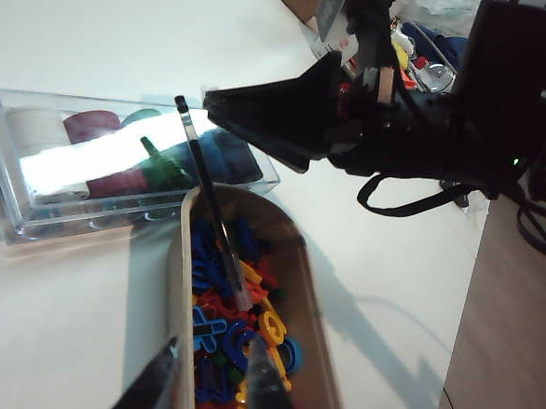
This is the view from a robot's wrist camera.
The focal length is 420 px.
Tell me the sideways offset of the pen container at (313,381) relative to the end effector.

4.6 cm right.

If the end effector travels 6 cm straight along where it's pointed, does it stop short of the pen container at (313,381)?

yes

